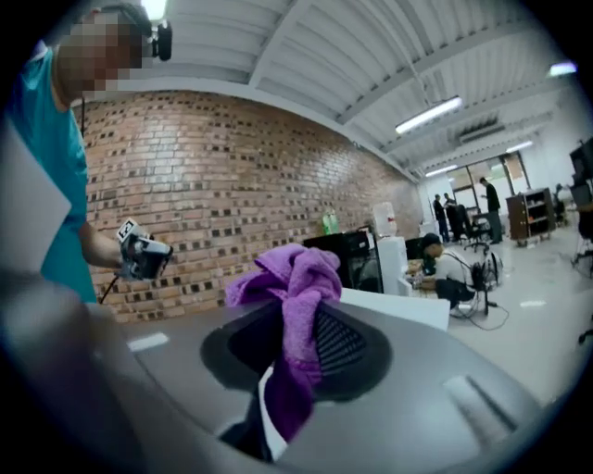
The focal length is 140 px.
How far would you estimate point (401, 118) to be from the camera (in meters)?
1.803

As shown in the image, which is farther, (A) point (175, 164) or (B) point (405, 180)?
(B) point (405, 180)

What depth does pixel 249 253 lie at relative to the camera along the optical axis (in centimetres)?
86.8

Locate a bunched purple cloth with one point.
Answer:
[294, 306]

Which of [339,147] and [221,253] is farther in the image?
[339,147]

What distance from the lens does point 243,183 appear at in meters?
0.902

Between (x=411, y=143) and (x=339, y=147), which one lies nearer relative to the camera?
(x=339, y=147)

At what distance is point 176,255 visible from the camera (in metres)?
0.630

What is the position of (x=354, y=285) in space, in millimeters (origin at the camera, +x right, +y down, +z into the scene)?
(326, 314, 752)

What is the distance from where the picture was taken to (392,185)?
257.3cm

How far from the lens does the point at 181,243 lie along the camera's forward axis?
65.2 centimetres

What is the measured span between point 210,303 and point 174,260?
0.321 m

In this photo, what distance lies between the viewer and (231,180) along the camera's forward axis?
33.85 inches

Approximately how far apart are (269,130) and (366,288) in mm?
1489

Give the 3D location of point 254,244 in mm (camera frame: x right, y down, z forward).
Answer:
(-289, 86, 891)

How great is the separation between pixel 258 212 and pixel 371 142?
2993 mm

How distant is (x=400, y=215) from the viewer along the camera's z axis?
2.579 m

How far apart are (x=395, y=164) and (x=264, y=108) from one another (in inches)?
140.21
